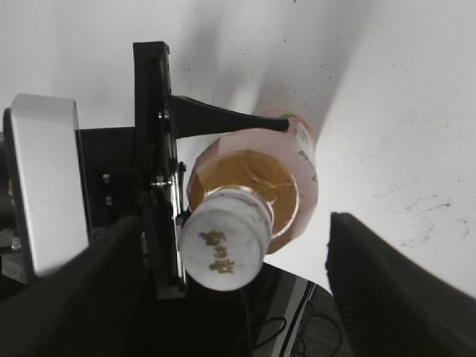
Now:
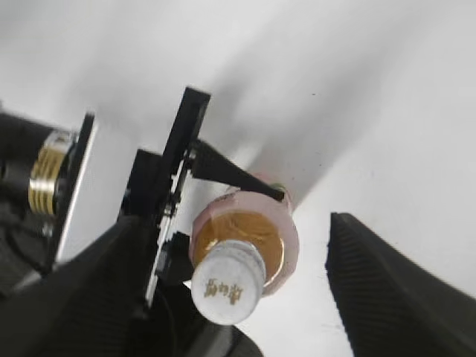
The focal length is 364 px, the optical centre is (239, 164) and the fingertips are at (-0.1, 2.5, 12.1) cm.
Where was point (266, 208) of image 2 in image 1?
[261, 144]
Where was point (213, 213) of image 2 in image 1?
[199, 168]
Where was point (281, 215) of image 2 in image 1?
[282, 146]
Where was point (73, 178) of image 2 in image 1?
[16, 180]
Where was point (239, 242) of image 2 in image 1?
[227, 193]
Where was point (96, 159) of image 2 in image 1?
[31, 152]
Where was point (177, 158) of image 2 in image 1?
[152, 125]
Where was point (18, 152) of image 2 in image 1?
out of view
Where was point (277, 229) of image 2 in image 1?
[279, 164]
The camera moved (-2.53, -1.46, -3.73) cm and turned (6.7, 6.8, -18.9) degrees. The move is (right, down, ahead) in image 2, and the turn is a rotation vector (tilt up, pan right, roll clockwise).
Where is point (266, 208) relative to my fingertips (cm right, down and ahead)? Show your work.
Match in image 1: (261, 144)
Lens distortion: small
With the camera's turn undone = (261, 144) rotated by (-6.7, -6.8, 18.9) degrees = (217, 187)
Disparity in x = 217 - 266 = -49 px
Pixels from centre = 217 - 239 = -22 px
Depth = (focal length × move right - pixels from centre × move ahead) / disparity = (364 × (-2.53) - (-22) × (-3.73)) / (-49) = (-920.92 - 82.06) / (-49) = -1002.98 / (-49) = 20.5 cm
Right of the camera = (x - centre x) × depth / focal length = (266 - 239) × 20.5 / 364 = 1.5 cm
Down from the camera = (y - centre y) × depth / focal length = (208 - 164) × 20.5 / 364 = 2.5 cm
From the fingertips = (right, down, depth) - fingertips = (1.5, 2.5, 20.5) - (-0.1, 2.5, 12.1) = (1.6, 0.0, 8.4) cm
Would closing now pinch that exact spot? no
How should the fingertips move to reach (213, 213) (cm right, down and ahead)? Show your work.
Match in image 1: (199, 168)
Lens distortion: small
With the camera's turn undone = (199, 168) rotated by (-6.7, -6.8, 18.9) degrees = (149, 190)
Disparity in x = 149 - 213 = -64 px
Pixels from centre = 149 - 239 = -90 px
Depth = (focal length × move right - pixels from centre × move ahead) / disparity = (364 × (-2.53) - (-90) × (-3.73)) / (-64) = (-920.92 - 335.7) / (-64) = -1256.62 / (-64) = 19.6 cm
Right of the camera = (x - centre x) × depth / focal length = (213 - 239) × 19.6 / 364 = -1.4 cm
Down from the camera = (y - centre y) × depth / focal length = (213 - 164) × 19.6 / 364 = 2.6 cm
From the fingertips = (right, down, depth) - fingertips = (-1.4, 2.6, 19.6) - (-0.1, 2.5, 12.1) = (-1.3, 0.1, 7.5) cm
Would closing now pinch that exact spot? no
